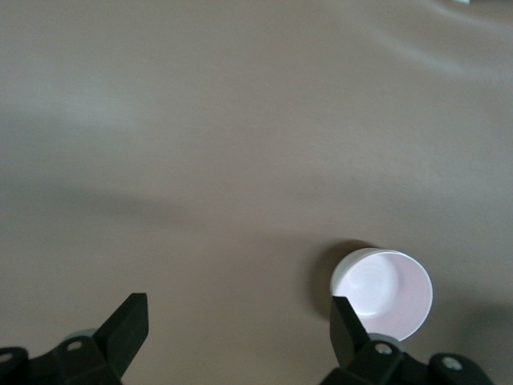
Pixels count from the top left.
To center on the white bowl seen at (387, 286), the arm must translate right.
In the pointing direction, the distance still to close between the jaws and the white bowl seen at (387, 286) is 0.224 m.
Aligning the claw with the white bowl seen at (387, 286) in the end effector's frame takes 0.173 m right and 0.073 m down.
